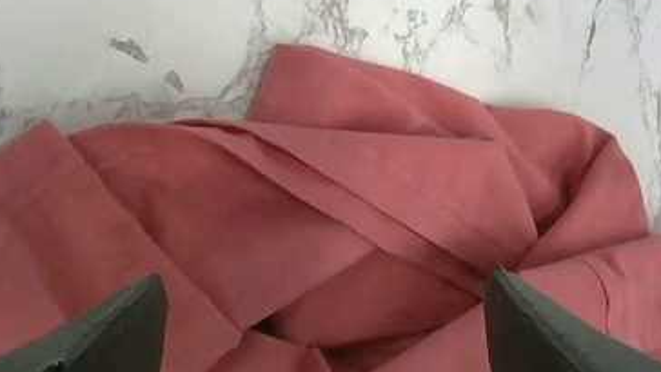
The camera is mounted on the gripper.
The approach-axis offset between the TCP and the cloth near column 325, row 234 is 8.8 cm.
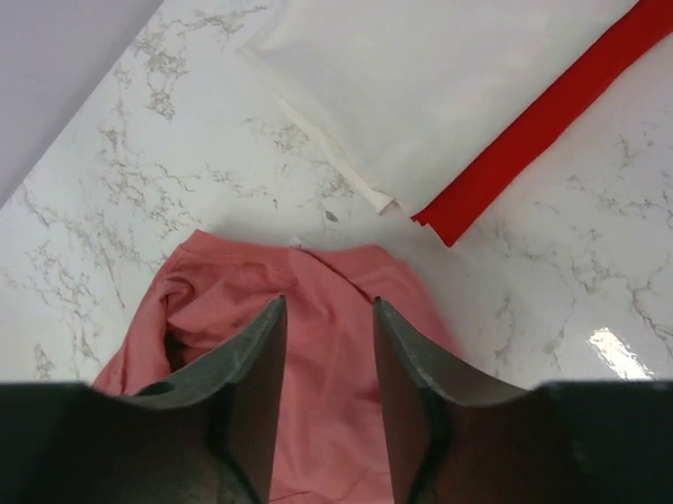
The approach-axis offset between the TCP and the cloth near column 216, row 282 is 11.0 cm.
